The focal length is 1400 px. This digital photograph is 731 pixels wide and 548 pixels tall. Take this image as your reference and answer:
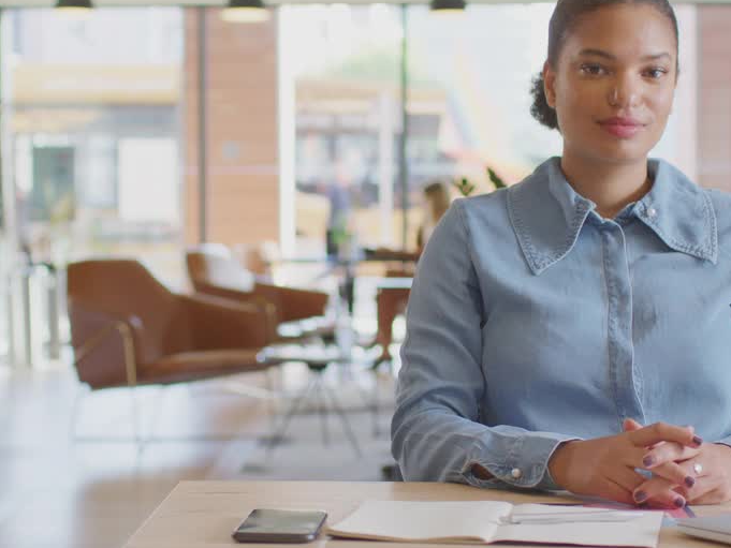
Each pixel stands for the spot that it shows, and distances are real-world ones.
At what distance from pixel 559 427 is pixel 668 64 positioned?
18.6 inches

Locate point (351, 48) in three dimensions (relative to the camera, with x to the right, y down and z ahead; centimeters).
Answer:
(-13, -209, 1296)

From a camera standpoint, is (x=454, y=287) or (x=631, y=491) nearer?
(x=631, y=491)

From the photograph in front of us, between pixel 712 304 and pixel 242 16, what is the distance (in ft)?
31.7

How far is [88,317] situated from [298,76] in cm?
663

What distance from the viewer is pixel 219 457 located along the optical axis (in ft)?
22.3

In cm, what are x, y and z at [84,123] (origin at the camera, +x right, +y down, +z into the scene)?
(-262, -140, 1299)

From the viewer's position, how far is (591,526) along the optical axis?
4.49 feet

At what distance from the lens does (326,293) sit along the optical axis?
9.50 m

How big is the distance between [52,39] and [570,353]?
11766 millimetres

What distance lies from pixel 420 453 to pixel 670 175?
0.49 m

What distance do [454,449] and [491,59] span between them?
1181 cm

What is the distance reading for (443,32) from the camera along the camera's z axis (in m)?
13.0

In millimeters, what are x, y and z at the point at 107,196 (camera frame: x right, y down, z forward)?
(-2377, -713, 12901)

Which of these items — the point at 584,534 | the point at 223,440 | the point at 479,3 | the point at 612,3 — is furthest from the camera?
the point at 479,3

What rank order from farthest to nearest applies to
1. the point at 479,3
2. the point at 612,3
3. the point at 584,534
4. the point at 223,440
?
the point at 479,3 → the point at 223,440 → the point at 612,3 → the point at 584,534

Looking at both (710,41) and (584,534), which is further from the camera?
(710,41)

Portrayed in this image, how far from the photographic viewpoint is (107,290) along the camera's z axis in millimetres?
7332

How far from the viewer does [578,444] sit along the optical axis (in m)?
1.57

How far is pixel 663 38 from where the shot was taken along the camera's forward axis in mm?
1742

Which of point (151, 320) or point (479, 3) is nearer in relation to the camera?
point (151, 320)

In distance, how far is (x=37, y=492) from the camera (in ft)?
19.2

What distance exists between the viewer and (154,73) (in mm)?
12915
